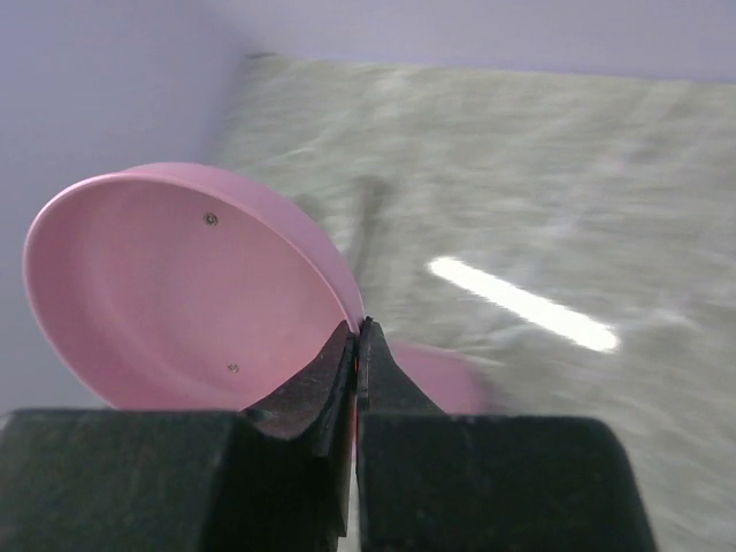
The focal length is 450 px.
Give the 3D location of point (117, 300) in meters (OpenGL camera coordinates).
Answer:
(-0.095, -0.010, -0.166)

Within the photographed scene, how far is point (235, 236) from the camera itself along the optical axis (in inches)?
5.91

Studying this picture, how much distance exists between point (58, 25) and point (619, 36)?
2.717ft

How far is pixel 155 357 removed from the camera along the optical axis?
0.176 metres

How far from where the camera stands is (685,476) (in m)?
0.323

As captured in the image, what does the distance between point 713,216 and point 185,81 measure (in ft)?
2.913

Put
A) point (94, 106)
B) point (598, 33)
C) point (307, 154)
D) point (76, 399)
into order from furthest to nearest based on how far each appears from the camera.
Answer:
point (76, 399) > point (94, 106) > point (307, 154) > point (598, 33)

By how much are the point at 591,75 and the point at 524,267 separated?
7.97 inches

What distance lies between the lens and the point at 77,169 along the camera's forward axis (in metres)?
0.813

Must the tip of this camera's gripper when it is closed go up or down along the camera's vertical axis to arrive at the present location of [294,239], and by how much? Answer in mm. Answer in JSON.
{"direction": "up", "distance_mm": 28}

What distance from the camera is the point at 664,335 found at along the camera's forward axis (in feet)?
1.158

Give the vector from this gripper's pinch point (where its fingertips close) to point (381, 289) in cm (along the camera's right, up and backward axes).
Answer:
(1.1, 0.0, -40.0)

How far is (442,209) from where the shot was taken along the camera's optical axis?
1.708ft

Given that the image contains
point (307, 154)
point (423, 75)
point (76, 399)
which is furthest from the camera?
point (76, 399)

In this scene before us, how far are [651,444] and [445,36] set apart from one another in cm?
45.7

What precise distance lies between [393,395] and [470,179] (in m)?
0.451

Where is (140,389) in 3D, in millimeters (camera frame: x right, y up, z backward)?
(-90, -44, -172)

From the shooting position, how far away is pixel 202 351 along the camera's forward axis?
0.177m

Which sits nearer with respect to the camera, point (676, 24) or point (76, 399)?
point (676, 24)

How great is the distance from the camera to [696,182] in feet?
1.194

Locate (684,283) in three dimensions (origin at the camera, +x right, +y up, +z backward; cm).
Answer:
(24.2, -0.8, -35.2)

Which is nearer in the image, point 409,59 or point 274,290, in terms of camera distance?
point 274,290

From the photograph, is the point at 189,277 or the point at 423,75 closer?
the point at 189,277

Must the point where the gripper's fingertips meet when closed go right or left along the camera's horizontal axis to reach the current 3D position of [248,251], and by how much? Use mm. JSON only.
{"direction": "left", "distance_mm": 38}

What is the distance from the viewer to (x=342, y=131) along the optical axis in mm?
676

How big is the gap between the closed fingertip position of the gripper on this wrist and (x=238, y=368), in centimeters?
6.0

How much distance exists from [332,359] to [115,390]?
10.7 centimetres
